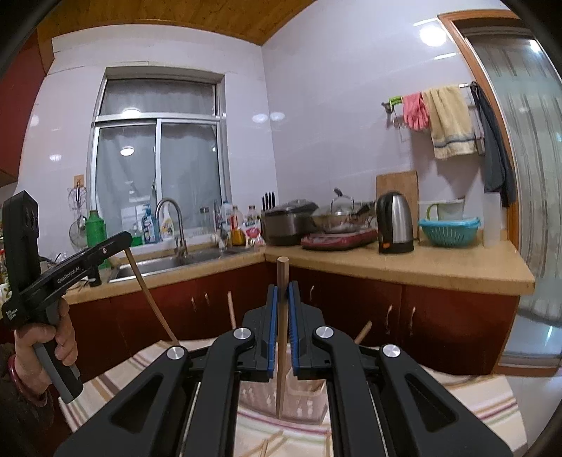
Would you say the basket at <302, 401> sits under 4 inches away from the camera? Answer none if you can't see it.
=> nope
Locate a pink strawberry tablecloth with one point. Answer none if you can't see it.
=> none
